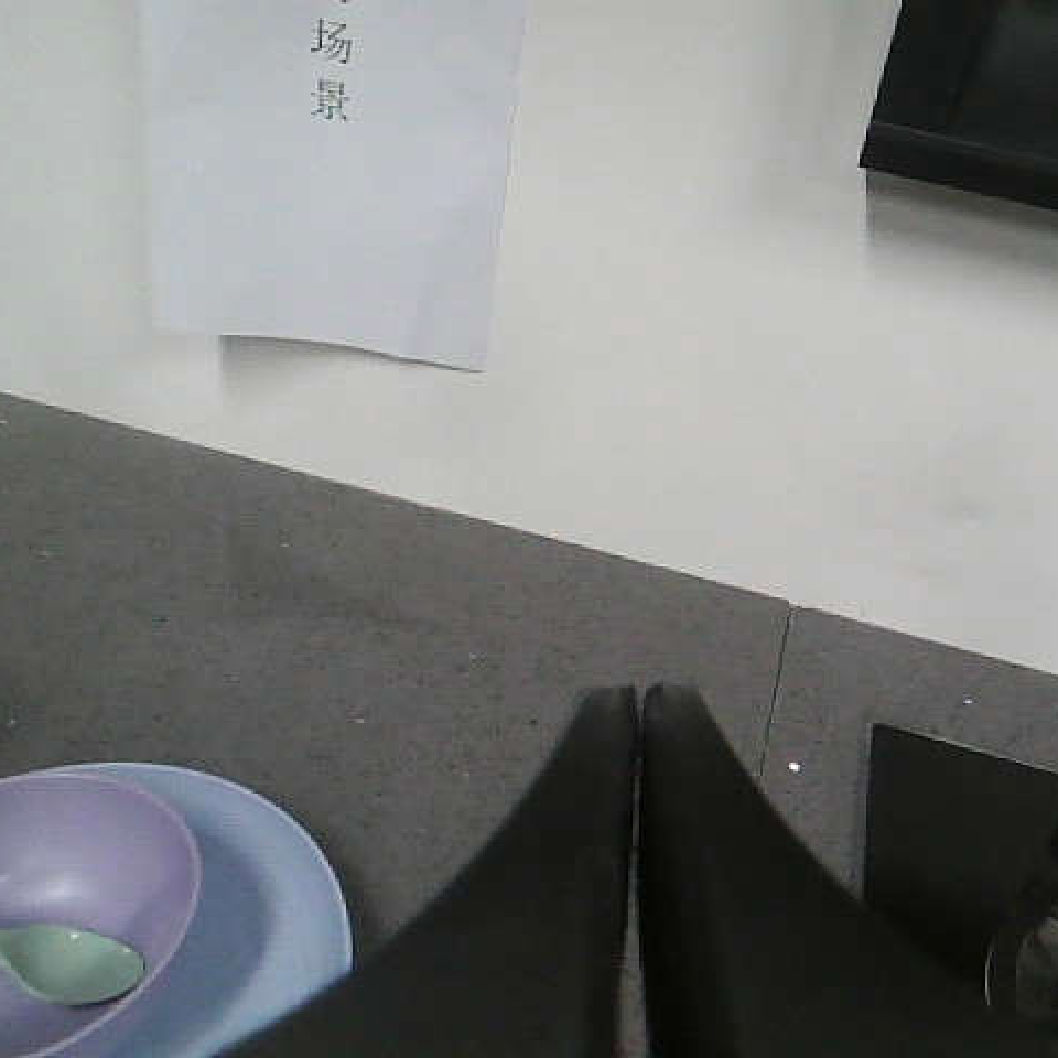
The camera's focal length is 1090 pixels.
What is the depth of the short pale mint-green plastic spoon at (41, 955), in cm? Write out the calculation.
Actual span ≈ 3.0 cm
Endpoints: (39, 998), (44, 923)
Span in pixels = √((44 - 39)² + (998 - 923)²) = 75 px
Distance = focal length × actual span / span in pixels = 1090 × 3.0 / 75 = 43.6 cm
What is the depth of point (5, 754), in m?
0.55
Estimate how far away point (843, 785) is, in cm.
61.7
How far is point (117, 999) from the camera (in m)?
0.44
